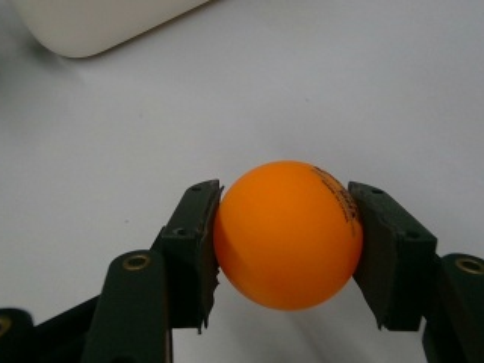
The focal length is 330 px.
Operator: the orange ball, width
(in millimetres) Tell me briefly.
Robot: Around 36mm across.
